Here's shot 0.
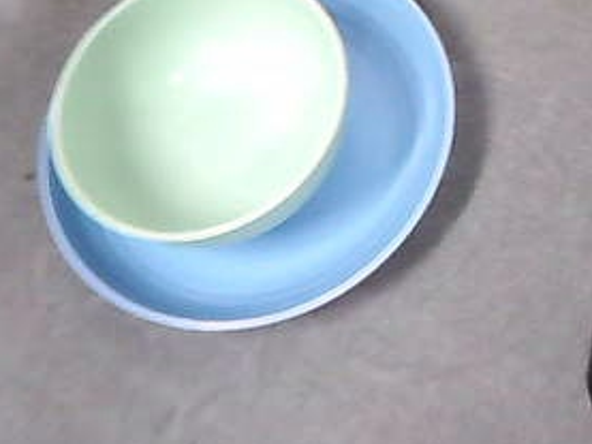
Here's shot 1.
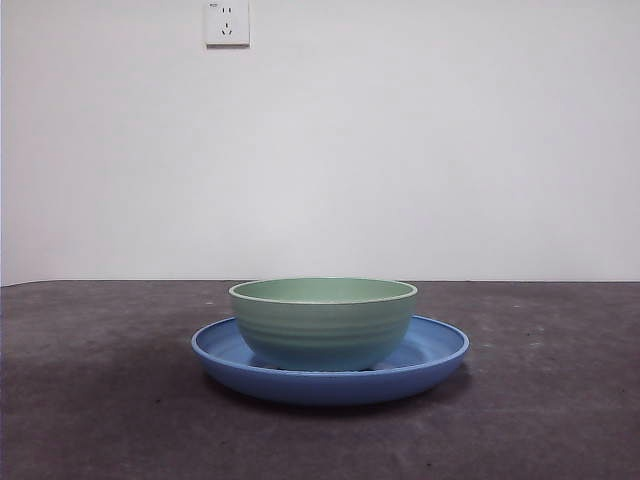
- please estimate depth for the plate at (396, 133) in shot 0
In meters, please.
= 0.437
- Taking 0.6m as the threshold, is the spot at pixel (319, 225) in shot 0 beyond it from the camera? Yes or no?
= No.
